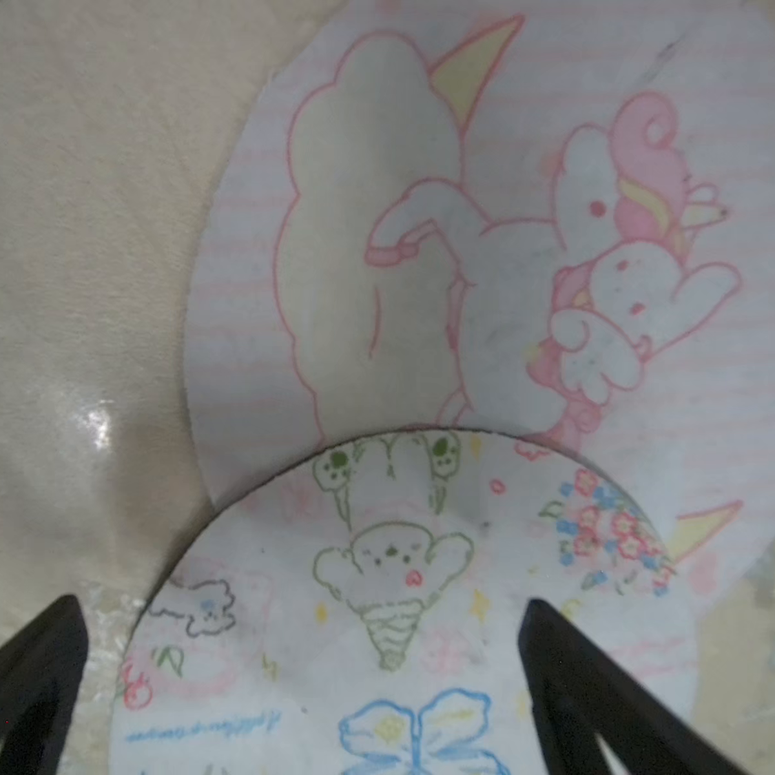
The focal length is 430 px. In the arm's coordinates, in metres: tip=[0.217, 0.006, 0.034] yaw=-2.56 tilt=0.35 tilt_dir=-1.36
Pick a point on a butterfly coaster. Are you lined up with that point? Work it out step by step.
Butterfly coaster: pixel (385, 584)
Spot straight below the gripper: (314, 571)
Error right in the picture ~ 0.019 m
Error up in the picture ~ -0.005 m
Picture right, in the arm's axes = (cos(yaw), sin(yaw)) = (cos(-2.56), sin(-2.56)) = (-0.836, -0.549)
Picture up, in the arm's axes = (-sin(yaw), cos(yaw)) = (0.549, -0.836)
Move = error right * picture right + error up * picture up = 0.019 * (-0.836, -0.549) + (-0.005) * (0.549, -0.836) = (-0.019, -0.006) m
Goal = tip + move = (0.217, 0.006) + (-0.019, -0.006) = (0.198, 0.000) m
Distance to move = sqrt((-0.019)**2 + (-0.006)**2) = 0.01992 m
Lined up (within 0.02 m)? 0.01992 < 0.02, so yes
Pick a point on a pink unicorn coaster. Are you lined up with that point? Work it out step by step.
Pink unicorn coaster: pixel (452, 235)
Spot straight below the gripper: (314, 571)
Error right in the picture ~ 0.032 m
Error up in the picture ~ 0.080 m
Picture right, in the arm's axes = (cos(yaw), sin(yaw)) = (cos(-2.56), sin(-2.56)) = (-0.836, -0.549)
Picture up, in the arm's axes = (-sin(yaw), cos(yaw)) = (0.549, -0.836)
Move = error right * picture right + error up * picture up = 0.032 * (-0.836, -0.549) + 0.080 * (0.549, -0.836) = (0.017, -0.084) m
Goal = tip + move = (0.217, 0.006) + (0.017, -0.084) = (0.234, -0.078) m
Distance to move = sqrt(0.017**2 + (-0.084)**2) = 0.086 m
Lined up (within 0.02 m)? 0.086 >= 0.02, so no
